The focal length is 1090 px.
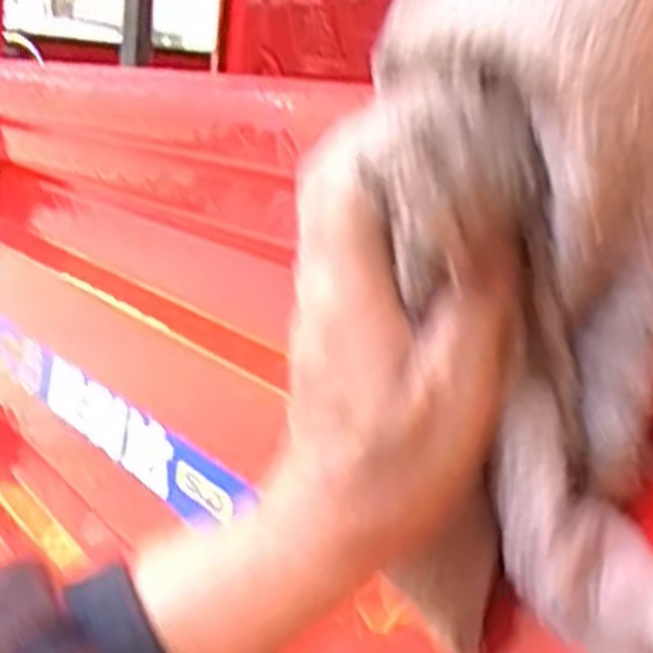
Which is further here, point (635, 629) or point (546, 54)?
point (635, 629)

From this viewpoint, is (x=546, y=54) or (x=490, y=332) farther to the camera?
(x=490, y=332)

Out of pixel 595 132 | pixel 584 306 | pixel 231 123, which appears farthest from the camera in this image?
pixel 231 123

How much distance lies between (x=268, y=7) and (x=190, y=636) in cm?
91.7

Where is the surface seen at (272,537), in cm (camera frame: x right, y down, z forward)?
(-1.7, 6.5, 33.5)

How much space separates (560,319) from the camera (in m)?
0.34

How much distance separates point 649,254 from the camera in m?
0.30

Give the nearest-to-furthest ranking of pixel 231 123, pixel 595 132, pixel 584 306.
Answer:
pixel 595 132 → pixel 584 306 → pixel 231 123

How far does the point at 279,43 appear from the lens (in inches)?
46.10

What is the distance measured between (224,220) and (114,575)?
3.143 feet

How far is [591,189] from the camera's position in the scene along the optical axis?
0.964ft

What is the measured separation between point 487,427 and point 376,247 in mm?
66

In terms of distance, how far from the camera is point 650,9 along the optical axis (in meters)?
0.29

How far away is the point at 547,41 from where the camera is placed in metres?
0.29

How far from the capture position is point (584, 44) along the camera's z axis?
0.28 metres

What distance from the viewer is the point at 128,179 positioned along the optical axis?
1.12 m

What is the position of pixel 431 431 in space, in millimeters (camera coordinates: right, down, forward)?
(31, 31, 327)

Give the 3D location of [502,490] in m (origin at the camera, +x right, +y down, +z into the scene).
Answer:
(0.054, 0.050, 0.336)

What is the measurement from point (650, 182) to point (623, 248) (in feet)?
0.07

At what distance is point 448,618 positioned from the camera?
38.3cm

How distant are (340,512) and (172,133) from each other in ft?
3.04

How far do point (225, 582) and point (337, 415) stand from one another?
6.1cm

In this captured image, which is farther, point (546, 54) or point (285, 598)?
point (285, 598)
